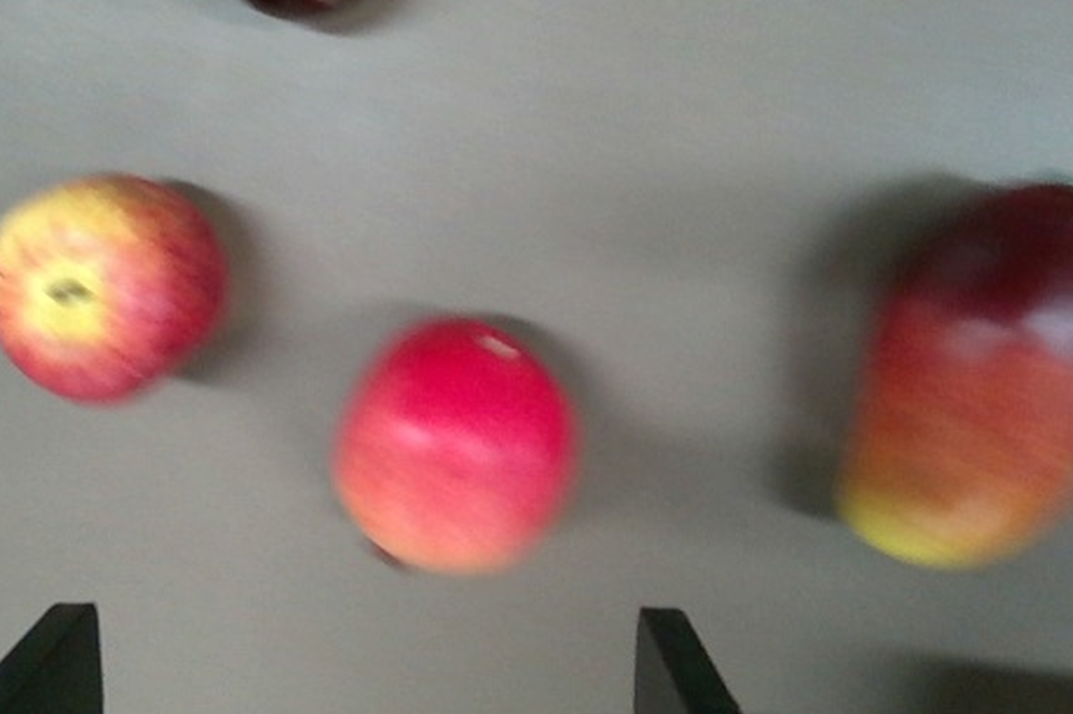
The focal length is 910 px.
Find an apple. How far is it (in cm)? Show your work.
Location: (101, 272)
Opposite edges: (56, 186), (154, 381)
Span in the image = √((154 - 56)² + (381 - 186)²) = 218 px
Real span ≈ 6.7 cm
Depth = focal length × real span / span in the image = 910 × 6.7 / 218 = 28.0 cm
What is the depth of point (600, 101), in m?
0.30
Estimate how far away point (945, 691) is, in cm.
32.6
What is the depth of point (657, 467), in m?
0.33
